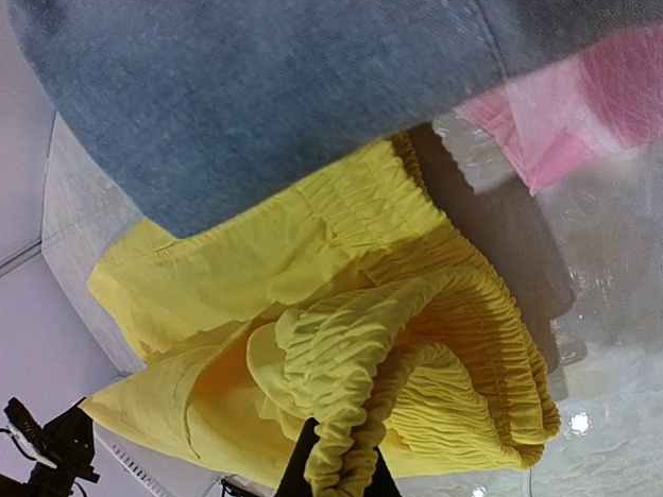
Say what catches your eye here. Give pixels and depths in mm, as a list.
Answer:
- gathered elastic waistband (341, 460): 70 mm

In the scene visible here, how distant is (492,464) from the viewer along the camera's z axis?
12.6cm

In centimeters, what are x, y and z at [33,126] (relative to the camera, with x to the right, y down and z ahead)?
(-35.3, -14.3, 31.2)

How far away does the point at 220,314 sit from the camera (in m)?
0.24

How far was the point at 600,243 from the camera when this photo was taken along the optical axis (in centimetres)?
11.6

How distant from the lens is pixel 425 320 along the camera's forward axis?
0.408ft

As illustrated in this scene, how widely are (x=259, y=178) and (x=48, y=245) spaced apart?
0.77 meters

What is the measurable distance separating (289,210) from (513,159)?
97mm

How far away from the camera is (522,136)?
90mm

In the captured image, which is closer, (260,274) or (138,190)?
(138,190)

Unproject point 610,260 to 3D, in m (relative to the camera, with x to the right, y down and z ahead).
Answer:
(0.112, 0.005, 0.116)

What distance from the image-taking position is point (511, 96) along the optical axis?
8.1cm

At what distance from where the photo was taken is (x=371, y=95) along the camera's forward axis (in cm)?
5.2

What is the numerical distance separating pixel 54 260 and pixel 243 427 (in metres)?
0.68

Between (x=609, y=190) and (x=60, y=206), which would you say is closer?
(x=609, y=190)

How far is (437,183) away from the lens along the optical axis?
0.468 feet

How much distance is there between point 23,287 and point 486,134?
0.97 m

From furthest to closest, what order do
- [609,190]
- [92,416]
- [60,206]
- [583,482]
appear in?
[60,206] > [92,416] > [583,482] > [609,190]
